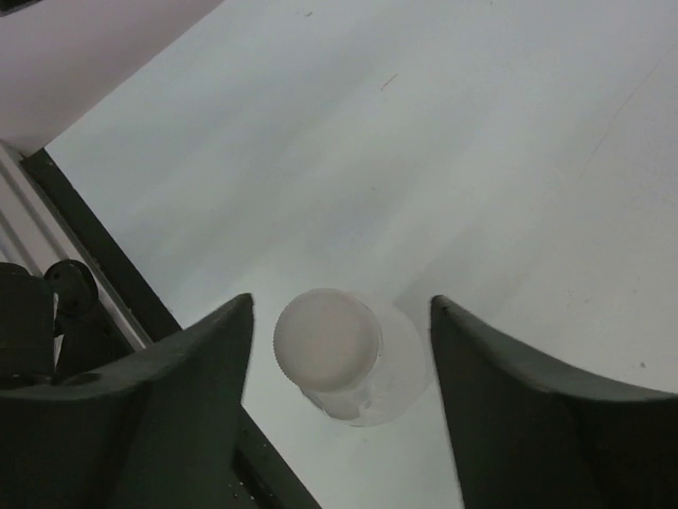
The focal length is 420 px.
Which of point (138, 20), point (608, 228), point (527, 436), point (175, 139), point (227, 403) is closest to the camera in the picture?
point (527, 436)

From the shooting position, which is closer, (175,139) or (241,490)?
(241,490)

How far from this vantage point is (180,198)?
41.7 cm

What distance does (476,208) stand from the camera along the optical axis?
37.1 centimetres

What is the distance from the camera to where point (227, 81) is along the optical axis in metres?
0.46

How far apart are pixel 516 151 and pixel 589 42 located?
148 mm

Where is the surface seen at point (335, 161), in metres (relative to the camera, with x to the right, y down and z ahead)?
(-0.008, -0.094, 0.407)

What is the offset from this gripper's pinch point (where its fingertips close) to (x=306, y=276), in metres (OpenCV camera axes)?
(-0.032, 0.000, 0.221)

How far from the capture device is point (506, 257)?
352mm

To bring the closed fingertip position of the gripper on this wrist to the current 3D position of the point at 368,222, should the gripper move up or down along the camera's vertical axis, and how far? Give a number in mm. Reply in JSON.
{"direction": "up", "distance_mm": 49}

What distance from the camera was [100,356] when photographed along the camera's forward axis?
34.2 centimetres

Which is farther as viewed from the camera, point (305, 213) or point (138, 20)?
point (138, 20)

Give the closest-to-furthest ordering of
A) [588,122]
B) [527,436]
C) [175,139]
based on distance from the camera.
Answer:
1. [527,436]
2. [588,122]
3. [175,139]

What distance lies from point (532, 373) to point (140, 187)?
43.9cm

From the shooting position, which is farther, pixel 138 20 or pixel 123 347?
pixel 138 20

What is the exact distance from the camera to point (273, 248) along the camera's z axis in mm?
384

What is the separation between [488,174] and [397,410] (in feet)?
0.73

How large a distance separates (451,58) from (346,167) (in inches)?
6.46

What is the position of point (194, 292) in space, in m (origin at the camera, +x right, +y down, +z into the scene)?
(-0.137, 0.032, 0.380)

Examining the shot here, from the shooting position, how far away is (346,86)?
0.44 m

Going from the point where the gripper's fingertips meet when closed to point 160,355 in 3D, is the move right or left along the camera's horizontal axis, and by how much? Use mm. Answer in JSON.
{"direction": "left", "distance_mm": 39}

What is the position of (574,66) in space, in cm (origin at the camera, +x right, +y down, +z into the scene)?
(22.9, -18.9, 40.5)

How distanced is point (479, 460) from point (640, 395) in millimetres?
42

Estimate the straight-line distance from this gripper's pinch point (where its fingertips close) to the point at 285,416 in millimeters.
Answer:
217

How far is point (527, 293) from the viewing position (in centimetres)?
33.9

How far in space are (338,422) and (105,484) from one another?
27.9cm

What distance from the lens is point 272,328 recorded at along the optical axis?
35.8 centimetres
